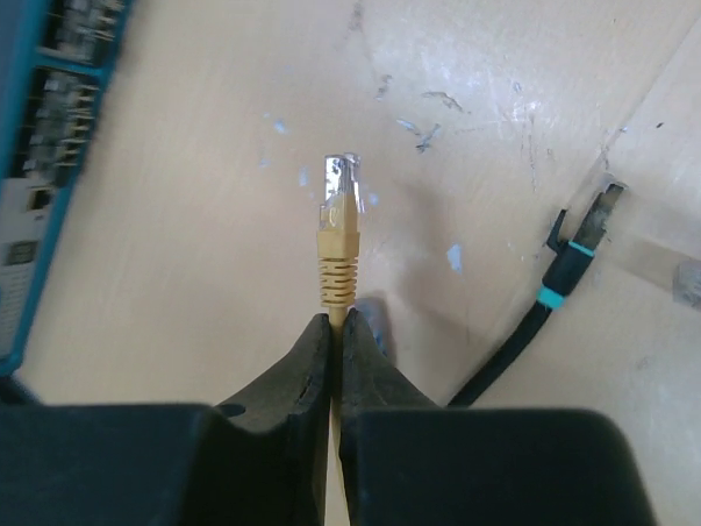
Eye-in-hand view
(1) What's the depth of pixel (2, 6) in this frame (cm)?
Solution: Roughly 18.7 cm.
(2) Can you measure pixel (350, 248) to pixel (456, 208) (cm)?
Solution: It comes to 5.1 cm.
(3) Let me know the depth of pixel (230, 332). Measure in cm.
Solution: Depth: 22.1 cm.
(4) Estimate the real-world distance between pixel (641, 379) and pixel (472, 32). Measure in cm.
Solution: Around 12.8 cm.
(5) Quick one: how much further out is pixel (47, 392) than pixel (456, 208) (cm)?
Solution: Around 13.4 cm deeper.
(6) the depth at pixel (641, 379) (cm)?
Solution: Somewhere near 14.8 cm.
